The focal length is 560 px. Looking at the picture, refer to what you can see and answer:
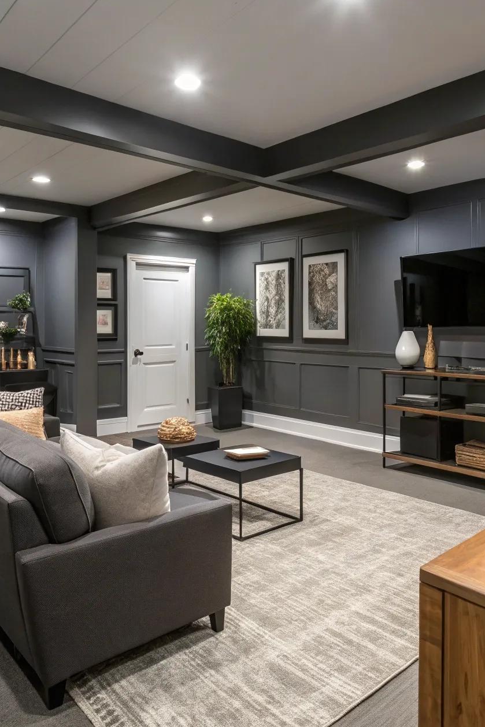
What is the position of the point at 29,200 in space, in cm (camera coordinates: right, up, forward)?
(-215, 165, 566)

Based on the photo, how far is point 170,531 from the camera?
2166 mm

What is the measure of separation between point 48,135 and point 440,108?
2117mm

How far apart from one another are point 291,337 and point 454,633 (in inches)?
219

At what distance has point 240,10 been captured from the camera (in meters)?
2.16

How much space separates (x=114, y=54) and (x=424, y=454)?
380 cm

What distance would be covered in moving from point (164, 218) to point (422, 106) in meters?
3.83

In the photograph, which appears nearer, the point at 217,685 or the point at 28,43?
the point at 217,685

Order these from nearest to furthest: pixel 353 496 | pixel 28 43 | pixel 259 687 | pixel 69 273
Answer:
1. pixel 259 687
2. pixel 28 43
3. pixel 353 496
4. pixel 69 273

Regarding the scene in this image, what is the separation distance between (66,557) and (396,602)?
1.53 meters

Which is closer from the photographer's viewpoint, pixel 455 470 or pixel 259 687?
pixel 259 687

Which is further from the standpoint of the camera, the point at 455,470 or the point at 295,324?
the point at 295,324

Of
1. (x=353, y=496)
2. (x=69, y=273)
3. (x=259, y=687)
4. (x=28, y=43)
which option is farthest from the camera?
(x=69, y=273)

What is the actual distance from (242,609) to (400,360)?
313 cm

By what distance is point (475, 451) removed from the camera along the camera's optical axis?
4431 mm

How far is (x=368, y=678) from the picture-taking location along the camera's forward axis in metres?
2.07

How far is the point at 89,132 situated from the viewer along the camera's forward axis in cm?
304

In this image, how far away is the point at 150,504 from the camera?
218 centimetres

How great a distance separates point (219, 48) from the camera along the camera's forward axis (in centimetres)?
248

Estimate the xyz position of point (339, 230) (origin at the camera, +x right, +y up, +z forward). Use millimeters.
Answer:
(1043, 1426, 5930)

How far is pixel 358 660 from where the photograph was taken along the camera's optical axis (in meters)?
2.18

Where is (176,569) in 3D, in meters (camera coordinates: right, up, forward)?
(-0.25, -0.79, 2.19)

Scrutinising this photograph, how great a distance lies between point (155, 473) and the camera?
217cm
